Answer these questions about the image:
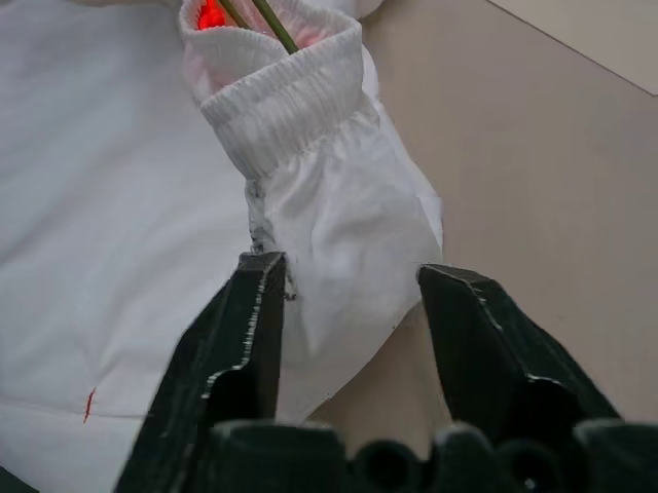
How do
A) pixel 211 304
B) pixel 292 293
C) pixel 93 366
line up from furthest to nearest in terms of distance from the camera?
pixel 93 366
pixel 292 293
pixel 211 304

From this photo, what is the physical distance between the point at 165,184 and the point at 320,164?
0.400 feet

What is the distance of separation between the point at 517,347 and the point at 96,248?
0.176 m

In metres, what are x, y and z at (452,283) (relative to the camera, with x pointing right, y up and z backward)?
(0.026, -0.008, -0.084)

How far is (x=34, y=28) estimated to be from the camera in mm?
253

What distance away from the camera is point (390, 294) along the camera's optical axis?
112 mm

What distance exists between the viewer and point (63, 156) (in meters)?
0.209

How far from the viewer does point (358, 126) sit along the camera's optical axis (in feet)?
0.395

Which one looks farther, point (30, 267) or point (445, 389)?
point (30, 267)

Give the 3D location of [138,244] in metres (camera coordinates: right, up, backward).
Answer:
(-0.084, 0.000, -0.182)

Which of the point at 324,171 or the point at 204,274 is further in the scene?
the point at 204,274

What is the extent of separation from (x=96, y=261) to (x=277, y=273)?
12.6cm

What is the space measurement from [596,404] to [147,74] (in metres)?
0.265

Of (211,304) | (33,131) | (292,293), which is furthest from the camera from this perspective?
(33,131)

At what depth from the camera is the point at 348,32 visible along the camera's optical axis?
0.111 m

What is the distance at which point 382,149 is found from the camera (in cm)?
12.2

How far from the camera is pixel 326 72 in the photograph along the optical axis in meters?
0.109

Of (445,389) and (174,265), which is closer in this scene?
(445,389)

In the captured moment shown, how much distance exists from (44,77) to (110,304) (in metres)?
0.160

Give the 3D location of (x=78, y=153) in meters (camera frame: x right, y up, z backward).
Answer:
(-0.130, 0.048, -0.211)

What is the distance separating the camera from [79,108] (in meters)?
0.226

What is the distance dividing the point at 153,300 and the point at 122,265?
0.024 m

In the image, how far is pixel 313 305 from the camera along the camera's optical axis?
0.102 meters
